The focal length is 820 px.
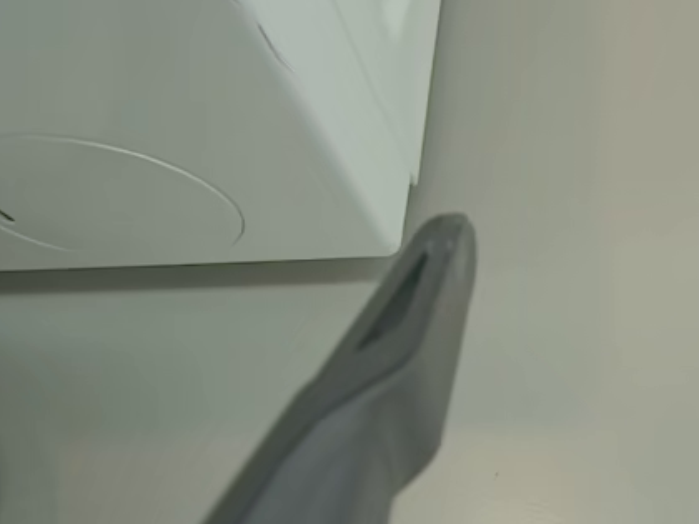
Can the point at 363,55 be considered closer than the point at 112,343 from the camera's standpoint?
Yes

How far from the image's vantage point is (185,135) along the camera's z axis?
0.322 metres

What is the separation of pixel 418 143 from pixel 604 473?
0.189 meters

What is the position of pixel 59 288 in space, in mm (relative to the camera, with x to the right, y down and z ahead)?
(-143, 11, 478)

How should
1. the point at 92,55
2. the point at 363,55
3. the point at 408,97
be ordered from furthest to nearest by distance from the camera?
the point at 408,97, the point at 363,55, the point at 92,55

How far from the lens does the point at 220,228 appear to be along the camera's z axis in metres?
0.389

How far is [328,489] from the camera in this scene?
0.076 m

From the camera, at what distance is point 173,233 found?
39.7cm

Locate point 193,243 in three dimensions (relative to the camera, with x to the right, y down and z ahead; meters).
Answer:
(-0.067, -0.009, 0.405)

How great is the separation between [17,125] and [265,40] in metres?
0.108

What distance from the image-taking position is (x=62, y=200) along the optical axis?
0.380 metres

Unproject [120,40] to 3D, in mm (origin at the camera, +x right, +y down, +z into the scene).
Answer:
(-69, -69, 276)

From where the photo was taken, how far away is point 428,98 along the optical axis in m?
0.480

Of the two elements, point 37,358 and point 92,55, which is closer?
point 92,55

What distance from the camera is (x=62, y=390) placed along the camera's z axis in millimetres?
449

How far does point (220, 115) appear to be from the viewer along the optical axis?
0.308 metres

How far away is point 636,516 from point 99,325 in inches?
10.94

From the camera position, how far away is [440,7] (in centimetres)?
51.4

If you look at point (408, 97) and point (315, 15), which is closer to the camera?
point (315, 15)

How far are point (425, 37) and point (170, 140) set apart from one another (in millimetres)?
178

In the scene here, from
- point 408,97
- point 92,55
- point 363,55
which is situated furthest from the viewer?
point 408,97

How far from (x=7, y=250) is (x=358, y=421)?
1.253ft

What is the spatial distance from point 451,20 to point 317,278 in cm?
18.7
